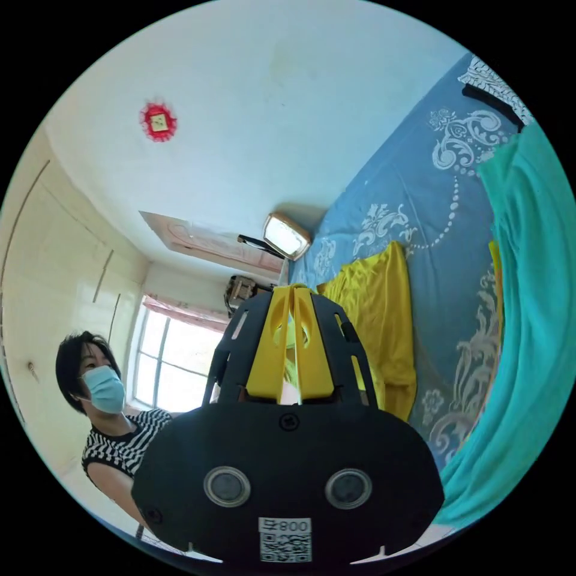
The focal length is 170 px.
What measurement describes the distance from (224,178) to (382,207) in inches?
45.24

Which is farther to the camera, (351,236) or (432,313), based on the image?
(351,236)

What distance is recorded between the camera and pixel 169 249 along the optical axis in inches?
110.40

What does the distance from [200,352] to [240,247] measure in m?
3.12

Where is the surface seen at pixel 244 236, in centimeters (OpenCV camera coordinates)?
(-55.0, -68.6, 190.9)

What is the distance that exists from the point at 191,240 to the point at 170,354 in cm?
321.1

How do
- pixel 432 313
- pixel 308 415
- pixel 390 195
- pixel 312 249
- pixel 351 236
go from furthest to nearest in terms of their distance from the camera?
pixel 312 249 → pixel 351 236 → pixel 390 195 → pixel 432 313 → pixel 308 415

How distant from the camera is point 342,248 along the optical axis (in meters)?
0.84

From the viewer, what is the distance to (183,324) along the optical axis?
3.93 m

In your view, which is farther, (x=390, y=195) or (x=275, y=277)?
(x=275, y=277)

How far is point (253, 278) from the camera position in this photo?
336.9 centimetres

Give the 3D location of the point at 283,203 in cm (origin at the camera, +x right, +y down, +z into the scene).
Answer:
(-5.7, -72.8, 125.9)

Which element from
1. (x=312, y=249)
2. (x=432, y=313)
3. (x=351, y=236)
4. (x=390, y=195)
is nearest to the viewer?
(x=432, y=313)

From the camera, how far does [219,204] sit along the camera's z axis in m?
1.39

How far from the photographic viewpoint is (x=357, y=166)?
0.77 metres

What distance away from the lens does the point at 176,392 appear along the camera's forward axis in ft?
11.69

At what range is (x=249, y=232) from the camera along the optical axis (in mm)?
1804

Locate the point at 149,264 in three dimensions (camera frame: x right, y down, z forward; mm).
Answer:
(-3857, -782, 3621)

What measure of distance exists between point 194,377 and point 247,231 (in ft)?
13.43

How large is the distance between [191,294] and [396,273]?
14.595 ft

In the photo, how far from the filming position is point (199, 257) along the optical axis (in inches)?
115.60

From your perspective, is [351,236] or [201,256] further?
[201,256]

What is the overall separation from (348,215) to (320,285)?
0.43 m
